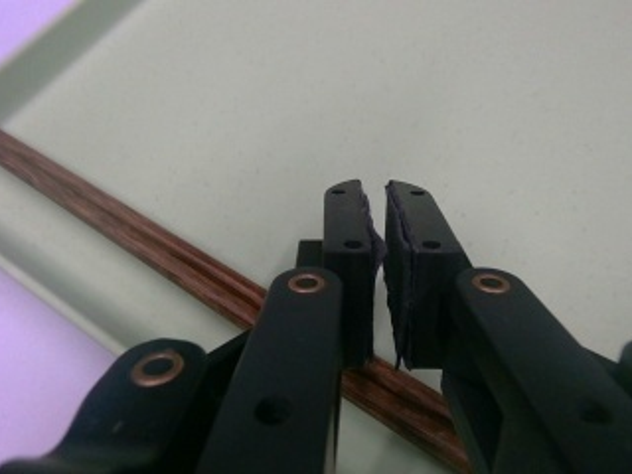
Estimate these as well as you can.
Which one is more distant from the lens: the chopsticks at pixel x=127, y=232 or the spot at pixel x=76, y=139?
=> The spot at pixel x=76, y=139.
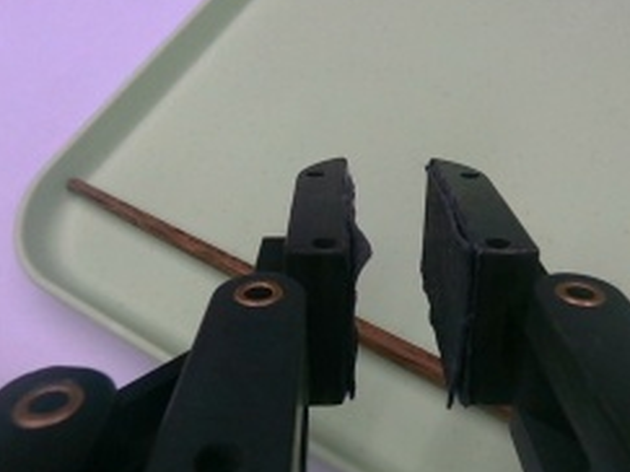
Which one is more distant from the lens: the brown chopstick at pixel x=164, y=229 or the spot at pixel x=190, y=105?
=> The spot at pixel x=190, y=105.
